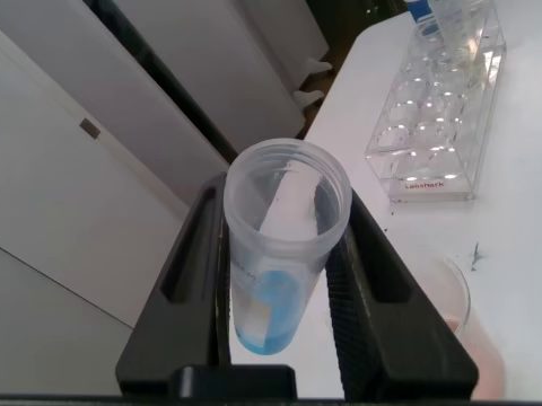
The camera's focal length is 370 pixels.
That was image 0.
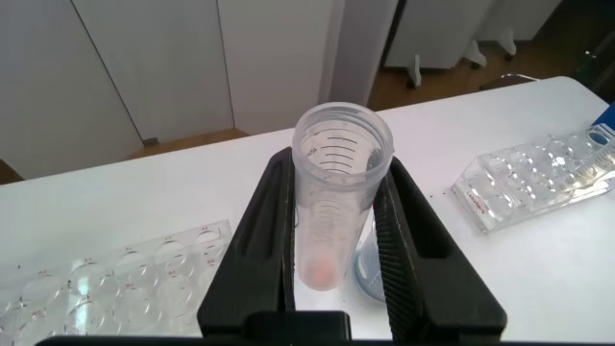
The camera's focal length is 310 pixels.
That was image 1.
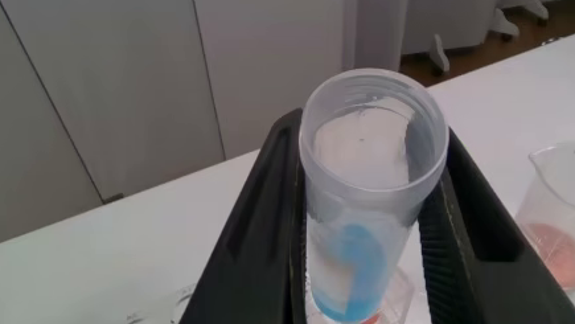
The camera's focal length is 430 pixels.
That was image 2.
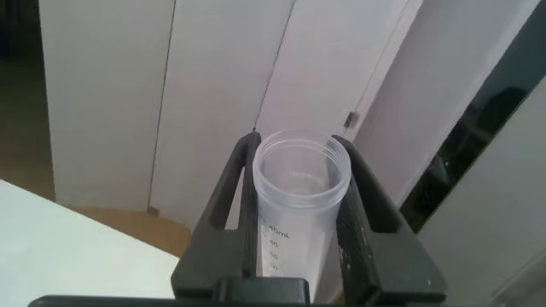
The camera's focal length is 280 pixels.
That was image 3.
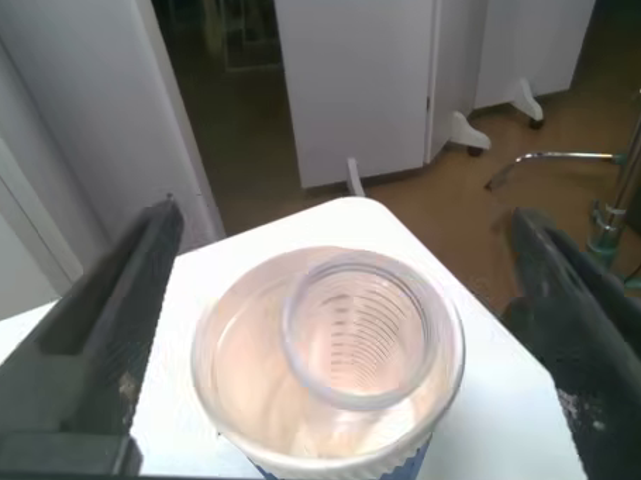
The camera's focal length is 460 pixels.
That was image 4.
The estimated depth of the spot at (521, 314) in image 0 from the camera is twenty-seven centimetres.
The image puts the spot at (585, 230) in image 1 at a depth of forty-three centimetres.
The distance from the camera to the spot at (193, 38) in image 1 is one hundred four centimetres.
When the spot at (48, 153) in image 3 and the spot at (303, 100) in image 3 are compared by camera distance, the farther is the spot at (48, 153) in image 3.
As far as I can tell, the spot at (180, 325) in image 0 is seven centimetres from the camera.
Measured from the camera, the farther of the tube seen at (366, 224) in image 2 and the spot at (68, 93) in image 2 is the spot at (68, 93) in image 2.
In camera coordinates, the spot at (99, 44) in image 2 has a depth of one hundred four centimetres.
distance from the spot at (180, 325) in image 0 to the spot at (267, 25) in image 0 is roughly two hundred eighteen centimetres
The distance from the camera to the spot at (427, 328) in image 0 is seven centimetres.
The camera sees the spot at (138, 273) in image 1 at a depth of twenty-nine centimetres.
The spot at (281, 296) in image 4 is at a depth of fourteen centimetres.
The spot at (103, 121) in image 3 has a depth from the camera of one hundred eleven centimetres.
